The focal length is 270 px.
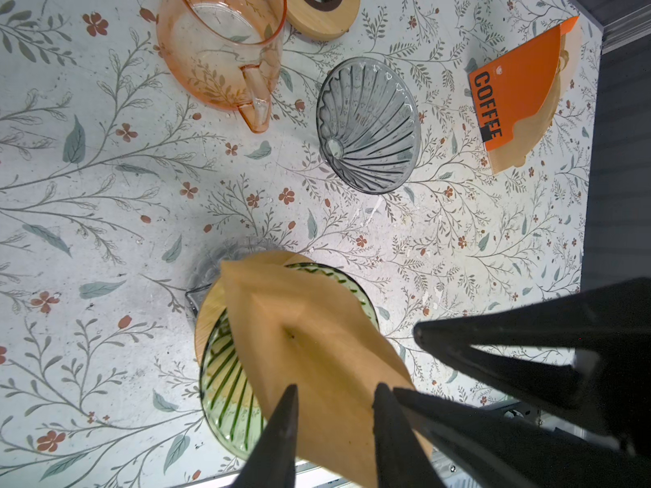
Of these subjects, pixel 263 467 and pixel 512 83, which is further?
pixel 512 83

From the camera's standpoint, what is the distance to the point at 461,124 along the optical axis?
1.317 feet

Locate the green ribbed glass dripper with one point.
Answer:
(223, 380)

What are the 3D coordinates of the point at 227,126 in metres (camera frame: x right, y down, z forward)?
(-0.095, -0.107, 0.272)

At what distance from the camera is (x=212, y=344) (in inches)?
4.87

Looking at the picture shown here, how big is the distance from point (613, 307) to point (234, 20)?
0.340 metres

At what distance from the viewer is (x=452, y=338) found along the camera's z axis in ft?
0.364

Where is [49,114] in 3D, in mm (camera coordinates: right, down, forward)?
(-212, -93, 219)

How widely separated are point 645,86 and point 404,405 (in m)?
0.872

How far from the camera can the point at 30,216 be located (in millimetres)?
217

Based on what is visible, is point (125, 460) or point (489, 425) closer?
point (489, 425)

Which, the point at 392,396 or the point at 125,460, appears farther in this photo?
the point at 125,460

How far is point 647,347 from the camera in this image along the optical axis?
0.075 metres

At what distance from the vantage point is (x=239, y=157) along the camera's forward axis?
0.908 ft

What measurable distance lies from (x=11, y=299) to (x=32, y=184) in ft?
0.270

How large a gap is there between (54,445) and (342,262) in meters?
0.290

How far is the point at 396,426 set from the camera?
0.073m

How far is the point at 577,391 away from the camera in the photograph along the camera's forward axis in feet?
0.332
